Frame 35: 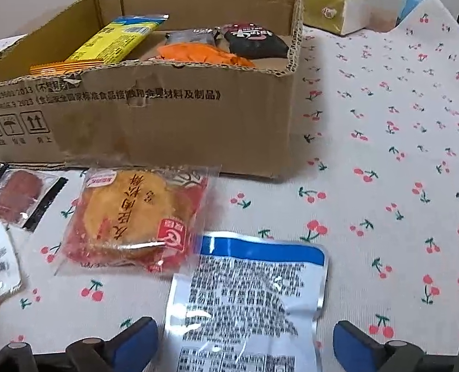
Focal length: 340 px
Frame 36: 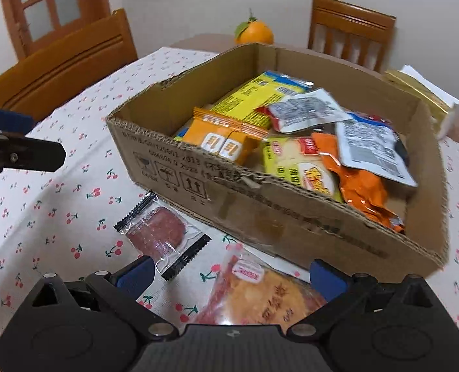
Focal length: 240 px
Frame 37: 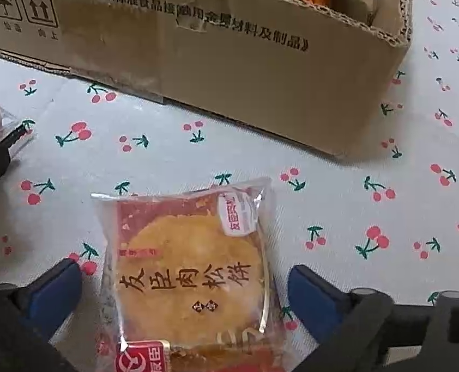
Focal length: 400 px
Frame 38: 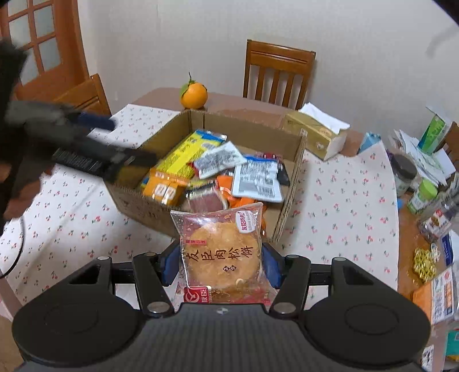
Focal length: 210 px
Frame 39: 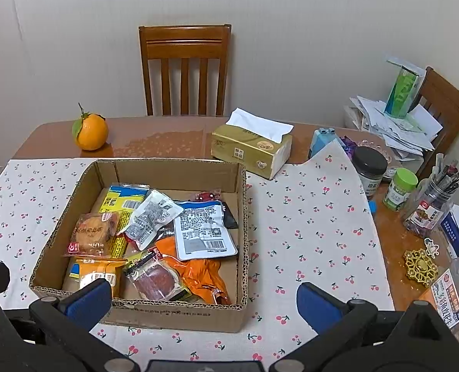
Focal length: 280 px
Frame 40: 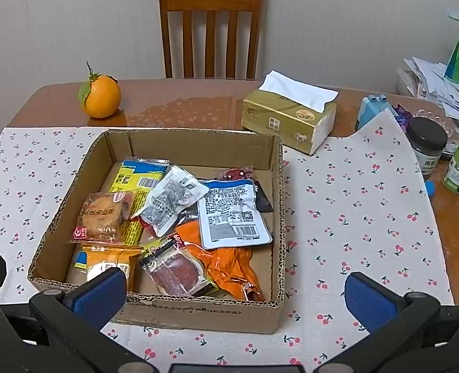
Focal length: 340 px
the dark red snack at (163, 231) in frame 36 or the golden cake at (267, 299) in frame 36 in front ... the golden cake
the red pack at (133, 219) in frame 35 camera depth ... 16.8 cm
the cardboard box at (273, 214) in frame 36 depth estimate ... 13.4 cm
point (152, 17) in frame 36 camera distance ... 134.2 cm
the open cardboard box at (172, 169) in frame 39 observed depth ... 45.9 cm
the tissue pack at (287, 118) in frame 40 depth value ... 50.7 cm
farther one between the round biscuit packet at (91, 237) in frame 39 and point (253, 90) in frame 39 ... point (253, 90) in frame 39
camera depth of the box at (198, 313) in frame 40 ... 29.7 cm
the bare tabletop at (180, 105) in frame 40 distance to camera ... 63.1 cm
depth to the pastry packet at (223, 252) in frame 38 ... 12.6 cm
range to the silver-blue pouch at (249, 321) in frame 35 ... 14.9 cm
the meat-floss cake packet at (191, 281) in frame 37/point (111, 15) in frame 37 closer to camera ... the meat-floss cake packet at (191, 281) in frame 37
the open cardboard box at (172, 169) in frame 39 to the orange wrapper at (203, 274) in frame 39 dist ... 19.2 cm
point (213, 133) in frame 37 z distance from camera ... 19.6 cm
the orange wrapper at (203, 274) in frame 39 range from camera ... 33.3 cm
